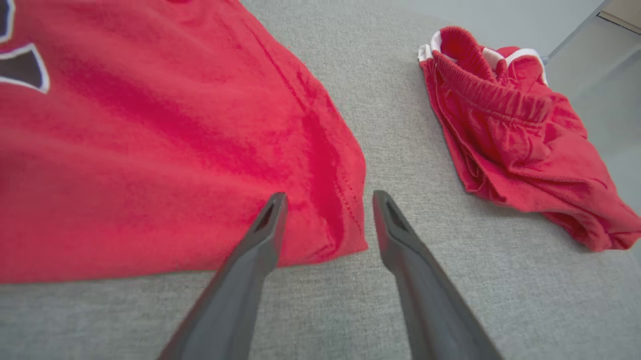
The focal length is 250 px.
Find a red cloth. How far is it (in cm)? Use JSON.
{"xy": [528, 163], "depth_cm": 13.9}
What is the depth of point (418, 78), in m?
0.21
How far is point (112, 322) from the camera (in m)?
0.09
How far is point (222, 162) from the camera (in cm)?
12.5
